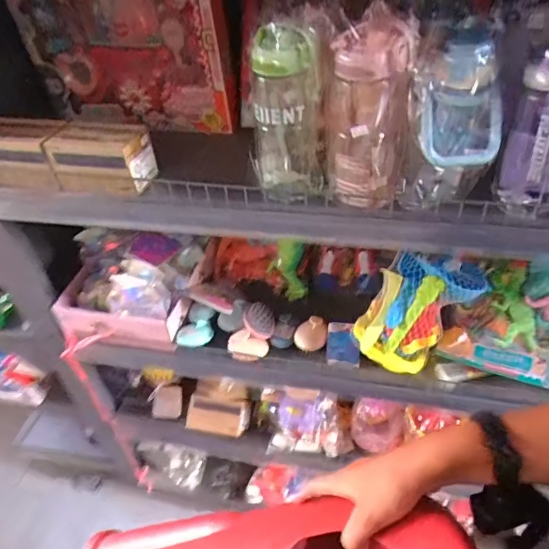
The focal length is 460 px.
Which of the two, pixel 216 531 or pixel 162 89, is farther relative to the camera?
pixel 162 89

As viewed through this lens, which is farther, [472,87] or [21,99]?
[21,99]

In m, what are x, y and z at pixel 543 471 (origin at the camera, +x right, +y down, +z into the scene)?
(0.243, 0.178, 0.418)

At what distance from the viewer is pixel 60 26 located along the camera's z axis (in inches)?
34.21

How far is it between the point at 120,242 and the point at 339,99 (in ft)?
2.044

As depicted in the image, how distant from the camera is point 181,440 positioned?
1.317 m

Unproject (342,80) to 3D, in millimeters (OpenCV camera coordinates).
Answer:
(87, -248, 592)

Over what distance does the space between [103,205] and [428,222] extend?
0.524 m

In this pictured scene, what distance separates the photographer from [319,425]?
1.173 meters

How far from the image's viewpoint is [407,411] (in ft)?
3.430

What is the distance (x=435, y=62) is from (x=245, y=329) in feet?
2.107

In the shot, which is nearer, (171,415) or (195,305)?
(195,305)

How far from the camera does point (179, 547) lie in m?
0.602

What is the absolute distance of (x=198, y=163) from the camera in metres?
1.019

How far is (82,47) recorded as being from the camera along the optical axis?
88.4cm

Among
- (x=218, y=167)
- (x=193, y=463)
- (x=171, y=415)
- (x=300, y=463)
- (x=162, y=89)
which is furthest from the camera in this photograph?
(x=193, y=463)

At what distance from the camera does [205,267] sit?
114.4 cm

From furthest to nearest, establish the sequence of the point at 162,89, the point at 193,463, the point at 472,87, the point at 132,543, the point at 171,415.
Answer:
1. the point at 193,463
2. the point at 171,415
3. the point at 162,89
4. the point at 132,543
5. the point at 472,87

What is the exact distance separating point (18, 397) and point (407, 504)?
1.313 metres

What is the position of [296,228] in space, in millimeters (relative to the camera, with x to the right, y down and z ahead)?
(32, -69, 698)

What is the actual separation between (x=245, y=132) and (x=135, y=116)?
237 mm

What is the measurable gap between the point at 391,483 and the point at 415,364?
1.678 ft

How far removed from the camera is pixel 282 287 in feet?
3.740
